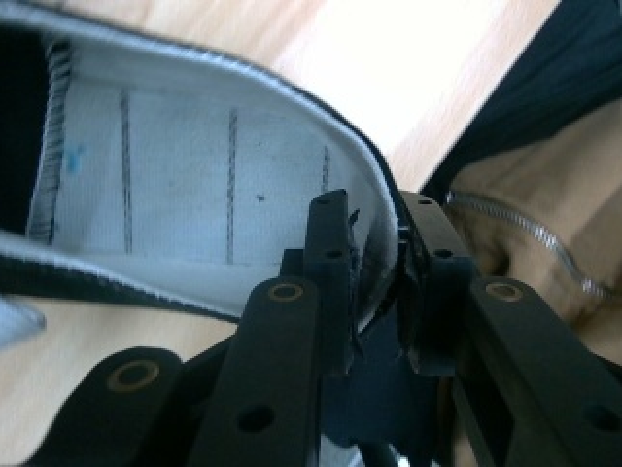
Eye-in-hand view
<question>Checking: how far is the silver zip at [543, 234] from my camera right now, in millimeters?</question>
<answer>231mm</answer>
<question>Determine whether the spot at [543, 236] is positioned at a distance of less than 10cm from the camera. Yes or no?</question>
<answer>No</answer>
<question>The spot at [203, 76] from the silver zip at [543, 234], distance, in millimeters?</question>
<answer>203mm</answer>
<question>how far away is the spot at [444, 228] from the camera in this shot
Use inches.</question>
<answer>3.4in</answer>
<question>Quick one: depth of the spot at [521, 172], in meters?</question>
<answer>0.256m</answer>
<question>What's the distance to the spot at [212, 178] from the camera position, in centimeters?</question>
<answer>13.7cm</answer>
